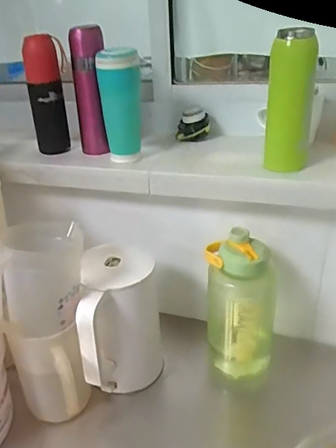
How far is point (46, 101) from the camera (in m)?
0.857
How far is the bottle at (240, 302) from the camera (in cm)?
77.2
